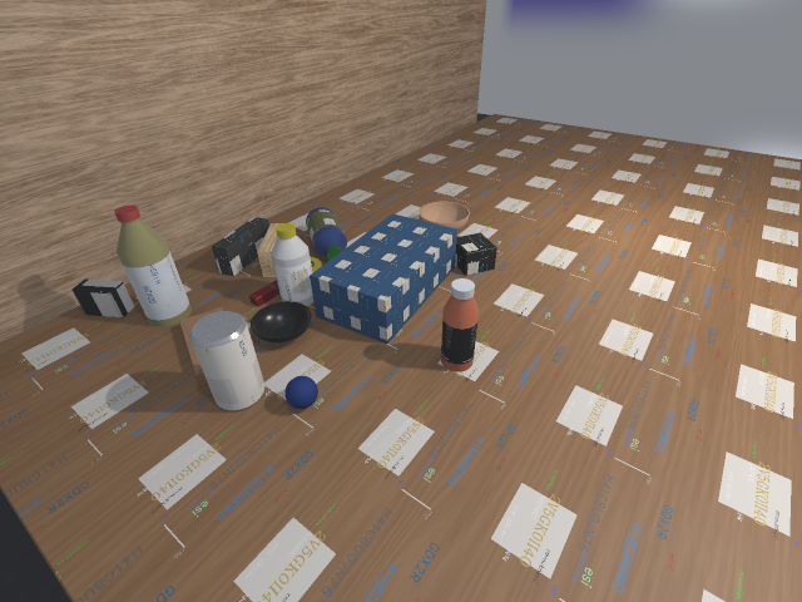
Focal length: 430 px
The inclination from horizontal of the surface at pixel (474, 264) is 90 degrees.
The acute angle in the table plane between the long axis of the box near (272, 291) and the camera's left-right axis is 52 degrees.
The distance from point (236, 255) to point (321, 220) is 0.179 m.
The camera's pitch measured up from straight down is 53 degrees.
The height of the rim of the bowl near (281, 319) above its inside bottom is 0.029 m.
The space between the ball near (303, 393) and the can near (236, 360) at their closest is 0.038 m.
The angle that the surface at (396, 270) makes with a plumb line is 90 degrees.
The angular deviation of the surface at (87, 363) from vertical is 90 degrees.
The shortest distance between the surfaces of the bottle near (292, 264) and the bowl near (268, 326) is 0.021 m.
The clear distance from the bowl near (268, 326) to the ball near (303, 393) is 0.086 m.
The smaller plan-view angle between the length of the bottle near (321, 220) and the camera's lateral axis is 71 degrees.
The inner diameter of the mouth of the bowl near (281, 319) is 0.088 m.
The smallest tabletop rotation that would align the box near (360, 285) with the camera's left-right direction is 60 degrees.
